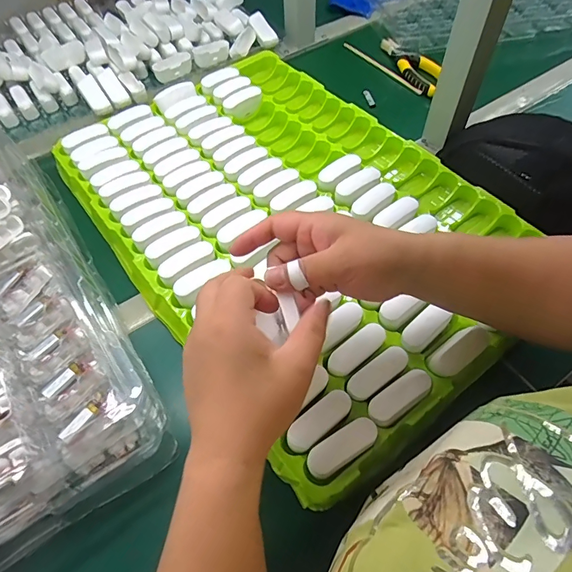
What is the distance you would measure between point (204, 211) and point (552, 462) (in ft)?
1.319

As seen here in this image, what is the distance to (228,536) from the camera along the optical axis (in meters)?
0.242

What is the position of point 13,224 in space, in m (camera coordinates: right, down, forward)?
(-0.278, -0.063, 0.426)

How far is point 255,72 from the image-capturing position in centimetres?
70.6

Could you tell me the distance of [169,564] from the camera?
0.820 feet

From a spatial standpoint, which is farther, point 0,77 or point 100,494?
point 0,77

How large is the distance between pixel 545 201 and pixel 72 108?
26.52 inches

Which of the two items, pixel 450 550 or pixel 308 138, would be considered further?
pixel 308 138

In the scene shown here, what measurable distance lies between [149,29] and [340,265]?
62.6 centimetres

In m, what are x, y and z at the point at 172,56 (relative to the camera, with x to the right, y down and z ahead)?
(-0.184, -0.373, 0.681)

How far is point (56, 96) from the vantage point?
635 millimetres

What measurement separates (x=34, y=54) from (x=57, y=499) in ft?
2.230

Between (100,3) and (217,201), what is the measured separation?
0.575 meters

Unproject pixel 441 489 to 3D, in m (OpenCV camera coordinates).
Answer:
(0.097, 0.127, 0.261)

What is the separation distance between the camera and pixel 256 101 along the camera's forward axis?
621 millimetres

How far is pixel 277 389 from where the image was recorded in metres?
0.263

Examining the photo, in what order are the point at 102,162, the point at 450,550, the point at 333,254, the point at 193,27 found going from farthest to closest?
the point at 193,27 → the point at 102,162 → the point at 333,254 → the point at 450,550

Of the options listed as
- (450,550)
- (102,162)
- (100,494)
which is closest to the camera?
(450,550)

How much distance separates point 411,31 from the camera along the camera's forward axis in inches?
28.00

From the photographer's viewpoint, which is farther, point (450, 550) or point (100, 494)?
point (100, 494)

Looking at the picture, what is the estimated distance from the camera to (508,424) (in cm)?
26.6

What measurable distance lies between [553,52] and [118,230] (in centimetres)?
82.1

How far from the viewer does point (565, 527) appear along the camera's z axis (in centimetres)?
21.6
